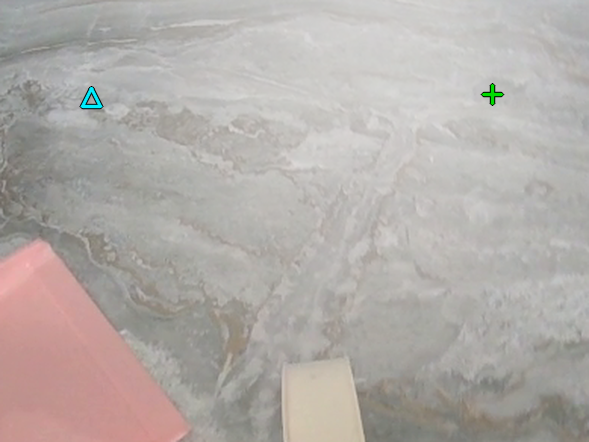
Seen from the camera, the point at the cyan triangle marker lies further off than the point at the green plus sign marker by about 5.5 cm.
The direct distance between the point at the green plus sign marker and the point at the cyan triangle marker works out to 26.0 cm.
